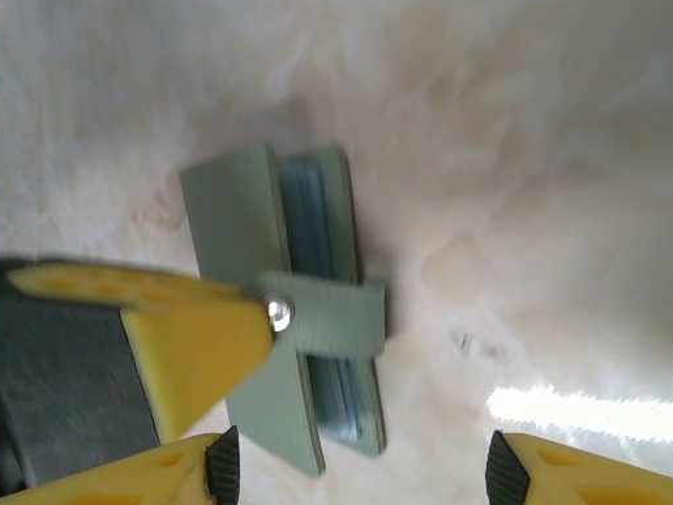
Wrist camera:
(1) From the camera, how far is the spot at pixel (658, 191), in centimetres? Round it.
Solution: 10 centimetres
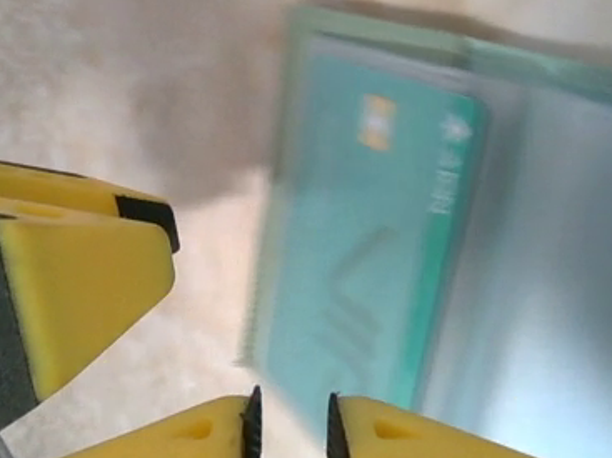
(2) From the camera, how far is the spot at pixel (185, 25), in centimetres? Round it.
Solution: 22 centimetres
